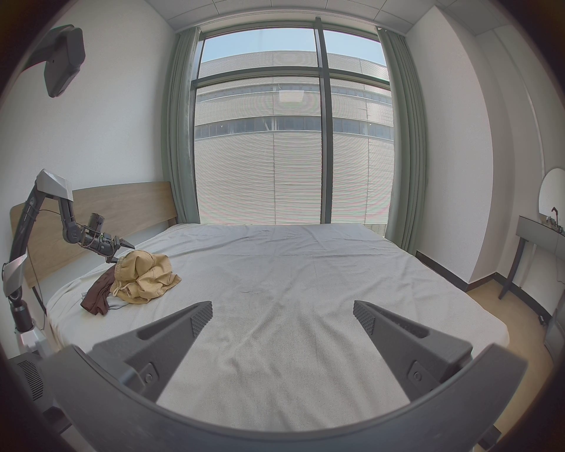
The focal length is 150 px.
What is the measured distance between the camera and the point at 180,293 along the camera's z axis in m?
0.51

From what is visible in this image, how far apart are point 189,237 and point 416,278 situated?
4.854 ft

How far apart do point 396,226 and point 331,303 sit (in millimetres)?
1403

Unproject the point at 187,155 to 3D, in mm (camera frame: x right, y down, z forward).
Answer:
(-955, -709, 1293)

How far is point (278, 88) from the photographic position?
4.197 ft

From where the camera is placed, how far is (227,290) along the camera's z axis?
21.46 inches

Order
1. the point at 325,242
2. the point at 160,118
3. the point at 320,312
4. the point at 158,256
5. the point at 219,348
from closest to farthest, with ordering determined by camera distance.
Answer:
the point at 219,348, the point at 320,312, the point at 158,256, the point at 325,242, the point at 160,118

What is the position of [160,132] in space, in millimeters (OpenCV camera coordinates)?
(-1310, -1014, 1204)

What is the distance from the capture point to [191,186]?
1.40 meters

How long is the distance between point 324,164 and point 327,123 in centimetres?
40.3

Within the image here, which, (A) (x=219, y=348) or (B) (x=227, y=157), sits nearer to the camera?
(A) (x=219, y=348)

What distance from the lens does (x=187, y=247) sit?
919mm

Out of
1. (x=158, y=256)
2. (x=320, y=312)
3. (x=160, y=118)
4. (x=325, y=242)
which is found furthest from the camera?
(x=160, y=118)

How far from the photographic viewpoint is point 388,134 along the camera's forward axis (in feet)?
4.16

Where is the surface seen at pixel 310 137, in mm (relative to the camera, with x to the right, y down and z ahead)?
(294, -913, 1415)

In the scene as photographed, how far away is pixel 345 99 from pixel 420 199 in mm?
1312

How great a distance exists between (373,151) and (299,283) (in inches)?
60.26

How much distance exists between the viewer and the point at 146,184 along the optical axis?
1.06 m

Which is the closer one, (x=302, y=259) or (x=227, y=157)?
(x=302, y=259)

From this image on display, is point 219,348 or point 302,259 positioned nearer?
point 219,348

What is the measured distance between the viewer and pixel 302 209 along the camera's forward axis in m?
1.59

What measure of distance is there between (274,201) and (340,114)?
114.9cm

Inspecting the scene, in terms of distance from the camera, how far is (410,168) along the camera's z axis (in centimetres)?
120.5
